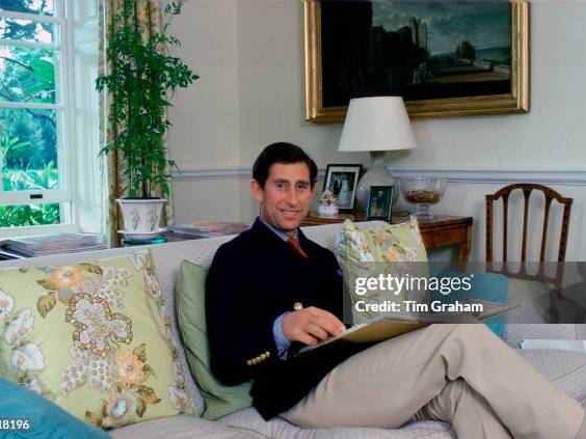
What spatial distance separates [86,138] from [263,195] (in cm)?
258

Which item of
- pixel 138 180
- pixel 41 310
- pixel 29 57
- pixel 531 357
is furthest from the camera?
pixel 29 57

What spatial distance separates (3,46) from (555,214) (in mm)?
3127

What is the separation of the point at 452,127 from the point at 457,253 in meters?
0.67

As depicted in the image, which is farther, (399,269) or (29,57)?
(29,57)

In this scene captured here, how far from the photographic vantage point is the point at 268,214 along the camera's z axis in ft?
7.22

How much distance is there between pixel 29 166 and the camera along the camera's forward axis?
438 cm

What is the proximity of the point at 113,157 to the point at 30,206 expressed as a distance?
0.69m

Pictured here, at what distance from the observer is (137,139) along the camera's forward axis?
2984mm

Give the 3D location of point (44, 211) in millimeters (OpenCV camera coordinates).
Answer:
(-1506, -50, 4489)

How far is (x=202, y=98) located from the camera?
4.83 metres

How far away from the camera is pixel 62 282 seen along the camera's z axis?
5.66 feet

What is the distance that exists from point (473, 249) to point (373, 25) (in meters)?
1.38

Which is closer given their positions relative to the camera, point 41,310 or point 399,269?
point 41,310

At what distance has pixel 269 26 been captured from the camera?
189 inches

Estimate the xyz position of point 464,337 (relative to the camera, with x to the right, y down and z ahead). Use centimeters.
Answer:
(41, 28, 176)

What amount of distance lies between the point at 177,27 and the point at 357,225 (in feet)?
8.22

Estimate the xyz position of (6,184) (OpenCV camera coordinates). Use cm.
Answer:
(-166, -20, 430)

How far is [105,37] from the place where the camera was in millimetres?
4072

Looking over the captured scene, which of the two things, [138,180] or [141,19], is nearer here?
[138,180]

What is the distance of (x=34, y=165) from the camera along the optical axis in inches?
173

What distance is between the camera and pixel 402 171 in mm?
4123

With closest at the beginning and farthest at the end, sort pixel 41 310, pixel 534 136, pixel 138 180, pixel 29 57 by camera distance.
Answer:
pixel 41 310
pixel 138 180
pixel 534 136
pixel 29 57
